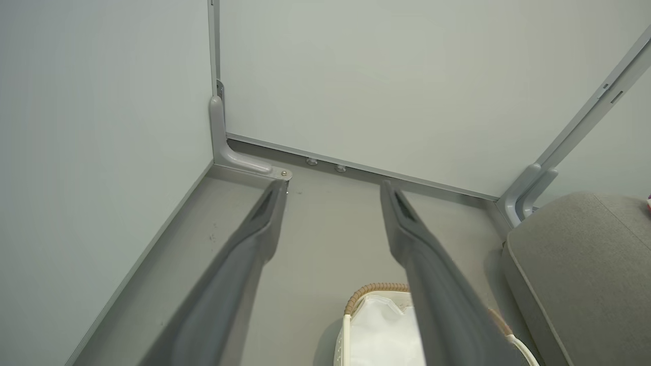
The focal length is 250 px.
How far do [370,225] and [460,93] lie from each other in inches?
15.73

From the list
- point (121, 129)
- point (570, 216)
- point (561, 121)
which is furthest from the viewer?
point (561, 121)

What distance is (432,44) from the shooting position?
21.14 inches

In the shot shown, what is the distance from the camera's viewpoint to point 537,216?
545 millimetres

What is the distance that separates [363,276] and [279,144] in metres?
0.41

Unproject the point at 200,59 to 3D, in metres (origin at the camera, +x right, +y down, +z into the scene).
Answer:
(-0.220, -0.207, 0.436)

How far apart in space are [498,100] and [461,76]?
0.12 meters

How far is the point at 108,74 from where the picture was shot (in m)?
0.26

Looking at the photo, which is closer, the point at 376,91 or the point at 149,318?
the point at 149,318

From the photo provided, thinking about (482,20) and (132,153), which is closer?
(132,153)

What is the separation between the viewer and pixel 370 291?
0.39 meters

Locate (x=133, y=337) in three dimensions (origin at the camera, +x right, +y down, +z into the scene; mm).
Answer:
(-302, 255, 377)

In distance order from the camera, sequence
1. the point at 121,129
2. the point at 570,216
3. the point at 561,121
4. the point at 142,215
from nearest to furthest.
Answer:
1. the point at 121,129
2. the point at 142,215
3. the point at 570,216
4. the point at 561,121

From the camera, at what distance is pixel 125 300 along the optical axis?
41.0 cm

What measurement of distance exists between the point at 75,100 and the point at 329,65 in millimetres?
465

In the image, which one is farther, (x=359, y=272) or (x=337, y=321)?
(x=359, y=272)

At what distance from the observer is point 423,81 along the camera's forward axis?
0.59 metres

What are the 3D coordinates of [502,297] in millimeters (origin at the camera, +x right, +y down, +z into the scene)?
(434, 298, 597)

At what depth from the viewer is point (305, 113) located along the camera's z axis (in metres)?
0.65

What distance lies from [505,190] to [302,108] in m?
0.68

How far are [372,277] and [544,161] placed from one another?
61.9cm

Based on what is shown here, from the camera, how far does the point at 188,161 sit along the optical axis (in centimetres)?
48.0

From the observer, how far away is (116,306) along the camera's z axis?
39.9 centimetres
